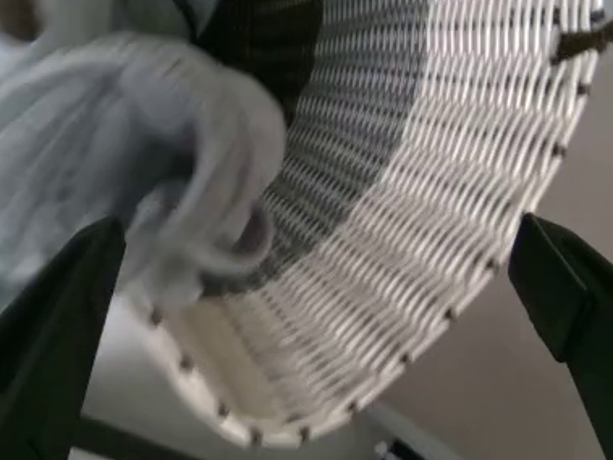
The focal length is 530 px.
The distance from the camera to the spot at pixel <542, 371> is 0.794 m.
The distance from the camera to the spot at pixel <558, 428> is 0.750 m.
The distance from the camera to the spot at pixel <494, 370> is 0.837 m.
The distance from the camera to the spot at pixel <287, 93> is 0.549 m.
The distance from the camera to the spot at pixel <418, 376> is 0.900 m.
